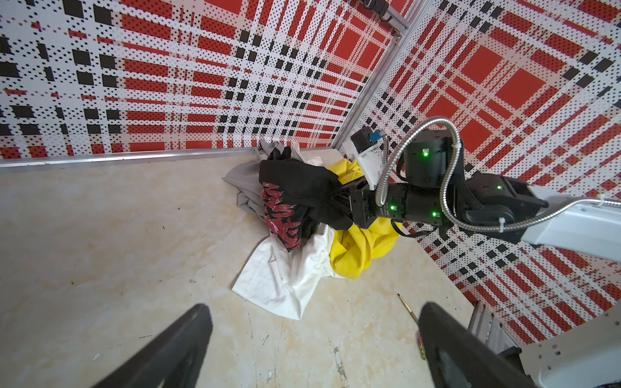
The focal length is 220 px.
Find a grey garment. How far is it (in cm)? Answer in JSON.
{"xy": [242, 177], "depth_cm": 56.3}
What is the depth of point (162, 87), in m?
0.45
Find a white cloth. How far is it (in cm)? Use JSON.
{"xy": [279, 278], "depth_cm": 43.0}
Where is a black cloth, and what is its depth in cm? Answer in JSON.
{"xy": [298, 185], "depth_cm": 42.2}
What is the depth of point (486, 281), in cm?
68.8
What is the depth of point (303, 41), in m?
0.55
